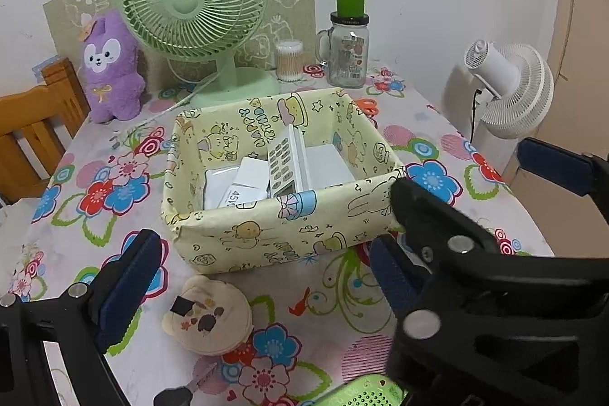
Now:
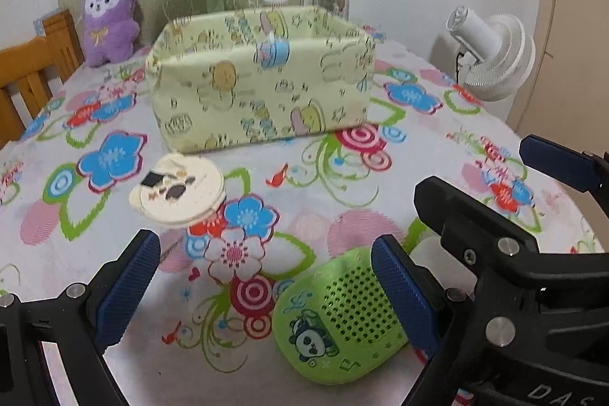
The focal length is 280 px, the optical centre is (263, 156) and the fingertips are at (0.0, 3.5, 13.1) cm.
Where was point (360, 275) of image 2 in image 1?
[366, 398]
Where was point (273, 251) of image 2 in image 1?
[296, 377]
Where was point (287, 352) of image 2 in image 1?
out of view
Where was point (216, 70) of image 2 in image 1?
[239, 228]
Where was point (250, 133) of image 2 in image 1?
[273, 260]
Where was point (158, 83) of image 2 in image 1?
[178, 236]
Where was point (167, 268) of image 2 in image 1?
[207, 390]
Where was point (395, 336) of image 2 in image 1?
out of view
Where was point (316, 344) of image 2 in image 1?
out of view
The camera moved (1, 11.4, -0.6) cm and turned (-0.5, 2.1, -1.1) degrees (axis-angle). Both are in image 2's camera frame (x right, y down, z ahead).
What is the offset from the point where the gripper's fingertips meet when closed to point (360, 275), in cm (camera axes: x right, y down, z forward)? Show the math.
Same point in image 1: (366, 398)
Lens distortion: too large to triangulate
Depth by eye ≈ 15.4 cm
Right of the camera ≈ 6.0 cm
Down from the camera ≈ 7.3 cm
Offset = (right, down, depth) - fingertips = (6.0, 7.3, 15.4) - (0.0, 3.5, 13.1) = (6.0, 3.8, 2.3) cm
Between the fingers? no
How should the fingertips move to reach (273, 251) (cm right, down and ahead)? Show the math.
Same point in image 1: (296, 377)
Lens distortion: too large to triangulate
Depth by eye ≈ 18.0 cm
Right of the camera ≈ 0.7 cm
Down from the camera ≈ 6.4 cm
Offset = (right, down, depth) - fingertips = (0.7, 6.4, 18.0) - (0.0, 3.5, 13.1) = (0.7, 2.9, 4.9) cm
Between the fingers? no
